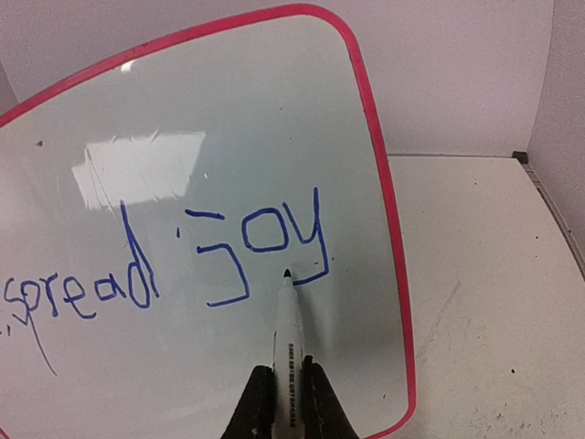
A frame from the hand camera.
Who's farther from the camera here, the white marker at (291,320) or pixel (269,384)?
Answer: Probably the white marker at (291,320).
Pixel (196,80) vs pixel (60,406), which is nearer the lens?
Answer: Pixel (196,80), by the look of it.
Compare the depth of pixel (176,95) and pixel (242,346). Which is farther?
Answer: I'd go with pixel (242,346).
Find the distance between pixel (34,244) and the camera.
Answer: Its depth is about 12.9 centimetres.
